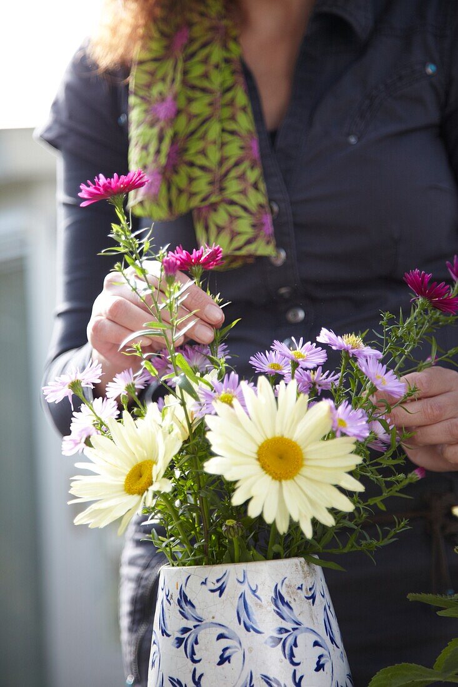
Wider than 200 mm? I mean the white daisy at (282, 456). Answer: No
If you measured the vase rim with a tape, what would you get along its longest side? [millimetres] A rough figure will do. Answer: Approx. 89 mm
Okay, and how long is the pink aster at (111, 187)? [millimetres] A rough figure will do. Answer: Approx. 41 mm
